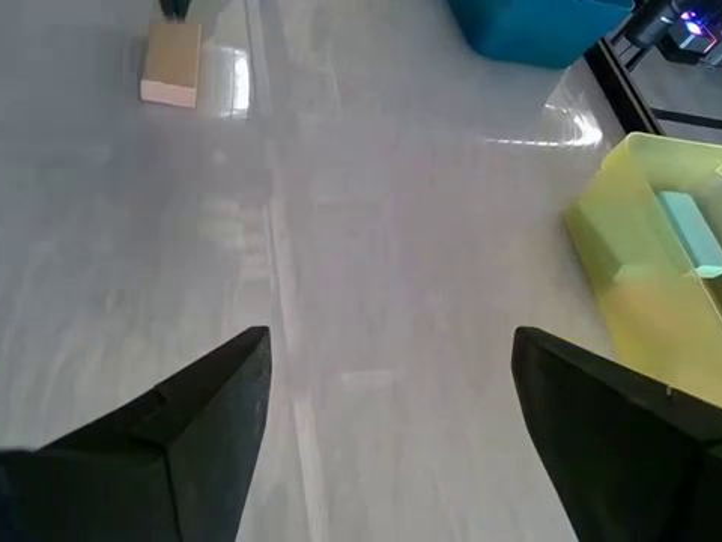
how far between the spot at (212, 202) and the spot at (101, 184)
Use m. approx. 0.055 m
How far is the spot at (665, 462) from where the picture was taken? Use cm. approx. 6.4 cm
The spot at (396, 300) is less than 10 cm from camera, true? no
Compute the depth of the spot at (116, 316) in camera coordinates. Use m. approx. 0.211 m
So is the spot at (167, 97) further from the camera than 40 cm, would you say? no
